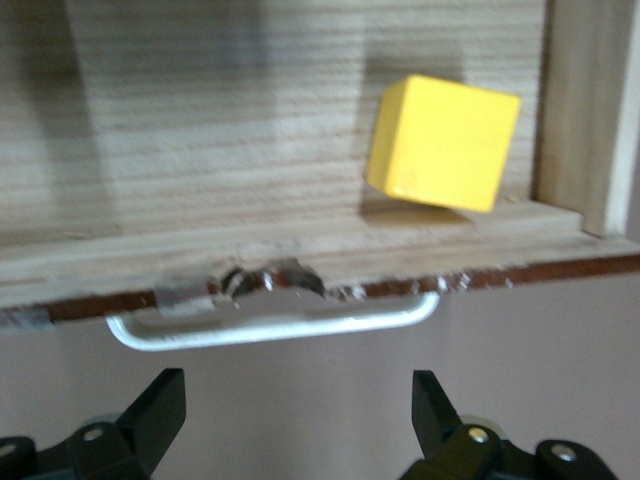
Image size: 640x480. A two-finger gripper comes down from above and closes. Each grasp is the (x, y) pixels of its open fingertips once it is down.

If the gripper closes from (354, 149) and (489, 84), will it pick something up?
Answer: Yes

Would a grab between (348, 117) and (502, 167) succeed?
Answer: Yes

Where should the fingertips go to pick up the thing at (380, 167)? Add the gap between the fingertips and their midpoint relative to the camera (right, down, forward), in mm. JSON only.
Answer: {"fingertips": [[401, 211], [437, 72]], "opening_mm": 68, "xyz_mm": [47, -49, 190]}

